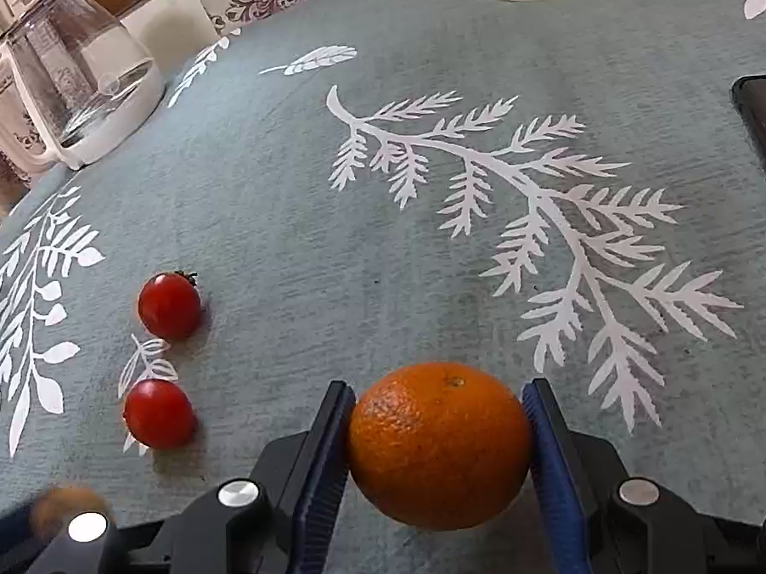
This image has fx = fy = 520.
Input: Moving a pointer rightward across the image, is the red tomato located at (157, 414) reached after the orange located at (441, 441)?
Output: No.
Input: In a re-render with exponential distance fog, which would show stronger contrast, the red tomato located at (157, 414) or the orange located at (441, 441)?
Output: The orange.
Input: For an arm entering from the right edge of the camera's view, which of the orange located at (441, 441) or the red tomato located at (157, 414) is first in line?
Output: The orange.
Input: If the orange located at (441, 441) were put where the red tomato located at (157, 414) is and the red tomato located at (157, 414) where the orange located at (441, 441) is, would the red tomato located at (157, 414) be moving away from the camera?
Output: No.
